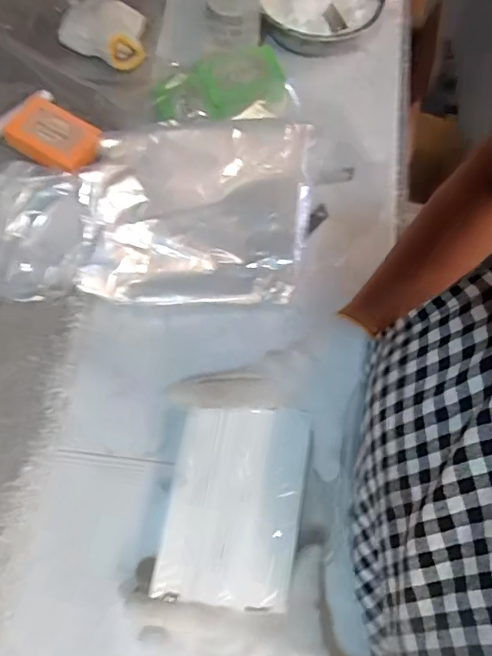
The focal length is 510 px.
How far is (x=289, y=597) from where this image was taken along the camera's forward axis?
1.200 ft

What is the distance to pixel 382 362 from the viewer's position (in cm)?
28.1

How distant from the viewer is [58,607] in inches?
16.38

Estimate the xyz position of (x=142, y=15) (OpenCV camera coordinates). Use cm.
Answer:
(-12.8, -38.5, 66.2)

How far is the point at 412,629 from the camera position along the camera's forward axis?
21.4 cm

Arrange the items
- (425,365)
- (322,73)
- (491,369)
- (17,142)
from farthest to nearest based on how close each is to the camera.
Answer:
(322,73) → (17,142) → (425,365) → (491,369)

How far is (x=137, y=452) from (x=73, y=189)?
0.886 ft

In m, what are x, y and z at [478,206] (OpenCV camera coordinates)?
(0.183, -0.095, 0.407)

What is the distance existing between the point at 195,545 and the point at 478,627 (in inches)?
9.02

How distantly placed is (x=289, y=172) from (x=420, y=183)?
1065mm

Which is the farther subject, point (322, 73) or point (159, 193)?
point (322, 73)

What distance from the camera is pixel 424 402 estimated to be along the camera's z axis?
239 mm

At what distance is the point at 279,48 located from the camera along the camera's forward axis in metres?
0.64

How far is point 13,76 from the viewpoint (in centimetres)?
63.0

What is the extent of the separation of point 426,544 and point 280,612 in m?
0.19

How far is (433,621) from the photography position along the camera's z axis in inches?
8.17

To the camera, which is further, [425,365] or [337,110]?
[337,110]

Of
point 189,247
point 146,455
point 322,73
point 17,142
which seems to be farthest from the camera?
point 322,73

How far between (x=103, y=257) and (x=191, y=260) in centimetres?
8.6

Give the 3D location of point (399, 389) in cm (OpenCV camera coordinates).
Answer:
(7.7, 3.1, 25.5)

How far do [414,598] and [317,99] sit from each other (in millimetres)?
560

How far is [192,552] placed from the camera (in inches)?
14.73

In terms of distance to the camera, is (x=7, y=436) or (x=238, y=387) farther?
(x=7, y=436)
